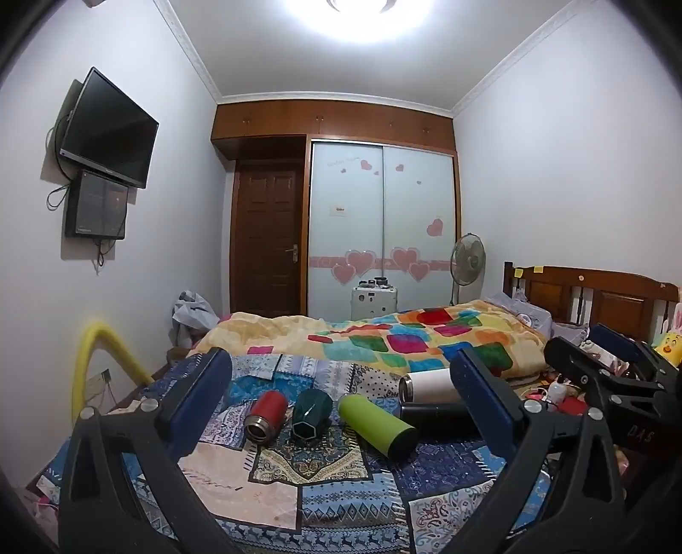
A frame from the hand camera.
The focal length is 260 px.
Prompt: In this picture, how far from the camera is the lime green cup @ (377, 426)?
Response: 36.3 cm from the camera.

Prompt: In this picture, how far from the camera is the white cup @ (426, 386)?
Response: 47.9 cm from the camera.

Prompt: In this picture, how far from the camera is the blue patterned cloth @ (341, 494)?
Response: 25.3 cm from the camera.

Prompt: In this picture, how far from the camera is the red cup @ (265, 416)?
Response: 38.9 cm from the camera.

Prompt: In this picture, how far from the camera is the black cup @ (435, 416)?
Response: 38.5 cm from the camera.

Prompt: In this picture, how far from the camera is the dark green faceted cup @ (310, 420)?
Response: 39.6 cm from the camera.

